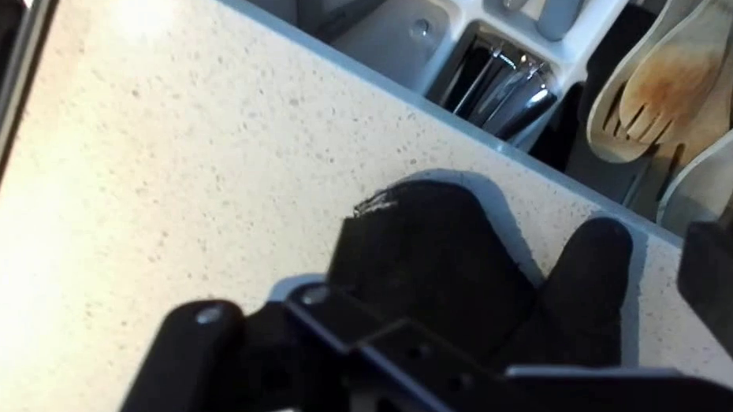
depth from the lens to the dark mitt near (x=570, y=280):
35.9 centimetres
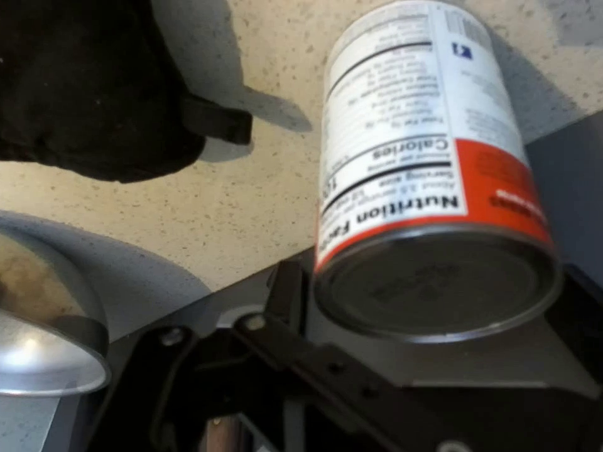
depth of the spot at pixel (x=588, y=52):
18.9 centimetres
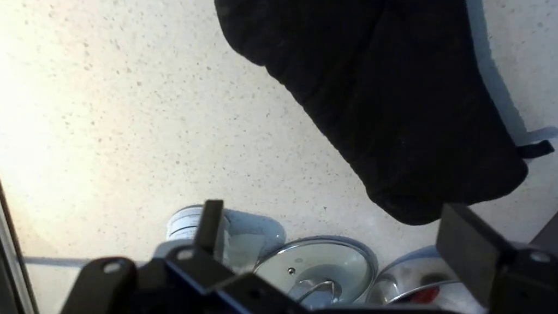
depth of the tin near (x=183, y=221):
42.8 centimetres
